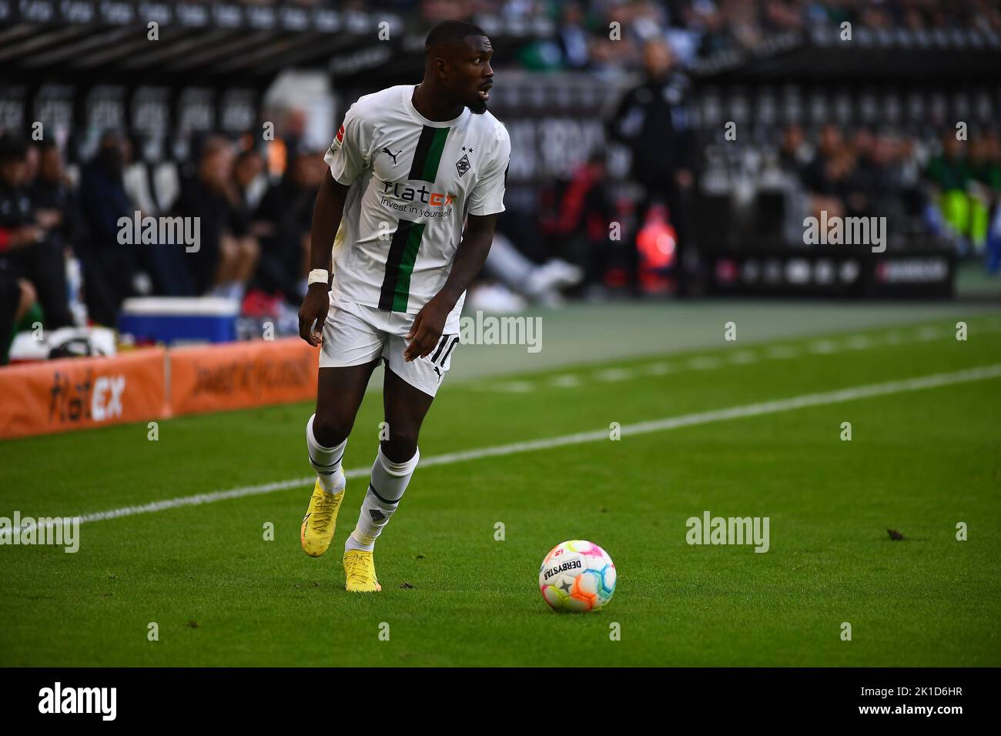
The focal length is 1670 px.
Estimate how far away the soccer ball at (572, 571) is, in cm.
653.5
